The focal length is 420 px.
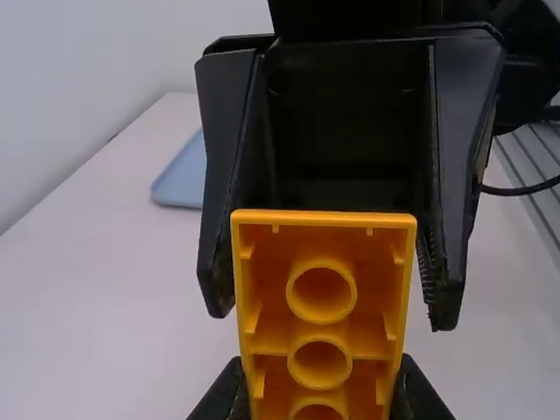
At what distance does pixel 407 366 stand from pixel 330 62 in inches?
3.63

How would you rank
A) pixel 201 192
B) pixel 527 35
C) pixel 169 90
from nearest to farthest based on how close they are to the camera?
pixel 527 35 → pixel 201 192 → pixel 169 90

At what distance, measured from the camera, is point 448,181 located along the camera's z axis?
0.090m

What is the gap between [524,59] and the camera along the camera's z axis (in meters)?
0.205

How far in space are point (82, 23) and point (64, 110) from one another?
0.465 ft

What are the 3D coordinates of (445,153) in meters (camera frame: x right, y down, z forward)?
(0.038, -0.013, 0.094)

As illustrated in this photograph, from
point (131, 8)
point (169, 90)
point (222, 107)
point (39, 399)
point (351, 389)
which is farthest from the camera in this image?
point (169, 90)

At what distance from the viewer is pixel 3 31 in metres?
0.538

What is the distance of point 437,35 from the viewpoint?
126 mm

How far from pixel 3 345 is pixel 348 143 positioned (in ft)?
1.272

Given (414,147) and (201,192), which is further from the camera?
(201,192)

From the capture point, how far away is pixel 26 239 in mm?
509

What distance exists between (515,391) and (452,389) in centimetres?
5.6

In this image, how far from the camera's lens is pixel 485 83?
0.107m

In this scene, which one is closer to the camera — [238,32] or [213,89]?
[213,89]

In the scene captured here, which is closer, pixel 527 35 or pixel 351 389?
pixel 351 389

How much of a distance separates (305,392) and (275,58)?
9.7 centimetres

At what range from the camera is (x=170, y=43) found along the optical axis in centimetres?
88.3

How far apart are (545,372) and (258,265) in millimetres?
389

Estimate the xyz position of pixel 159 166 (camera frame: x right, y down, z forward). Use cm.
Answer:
(-18.6, -6.6, 66.2)

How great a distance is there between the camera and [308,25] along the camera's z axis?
0.144 meters

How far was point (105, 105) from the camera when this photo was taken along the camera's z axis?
0.746m

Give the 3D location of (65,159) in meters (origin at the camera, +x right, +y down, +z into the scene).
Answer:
(-0.326, -0.077, 0.662)
